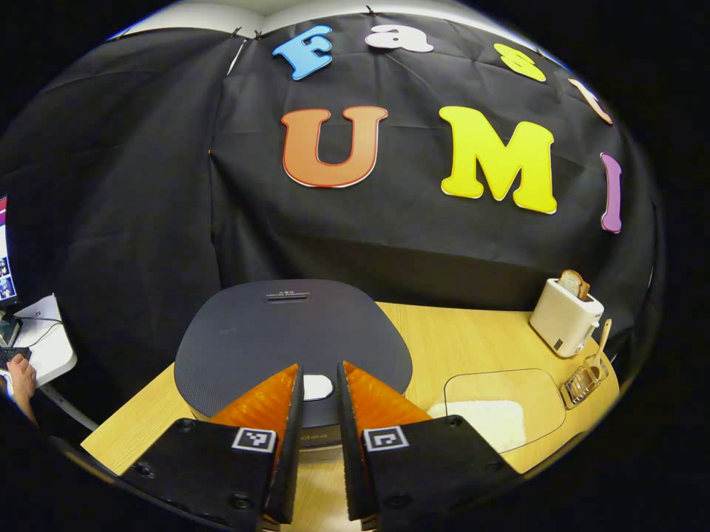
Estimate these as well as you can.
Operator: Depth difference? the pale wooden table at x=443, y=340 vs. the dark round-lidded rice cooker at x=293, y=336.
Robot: 28.3 cm
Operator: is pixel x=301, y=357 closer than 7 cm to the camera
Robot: nope
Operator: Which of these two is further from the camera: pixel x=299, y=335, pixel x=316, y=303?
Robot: pixel x=316, y=303
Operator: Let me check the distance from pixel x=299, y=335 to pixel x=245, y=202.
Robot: 58.8 cm
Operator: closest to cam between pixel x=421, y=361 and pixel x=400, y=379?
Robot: pixel x=400, y=379
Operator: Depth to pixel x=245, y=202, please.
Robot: 61.7 cm
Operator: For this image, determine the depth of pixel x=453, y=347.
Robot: 43.6 cm
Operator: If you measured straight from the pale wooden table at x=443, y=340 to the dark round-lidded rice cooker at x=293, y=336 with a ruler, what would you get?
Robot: 39.3 cm
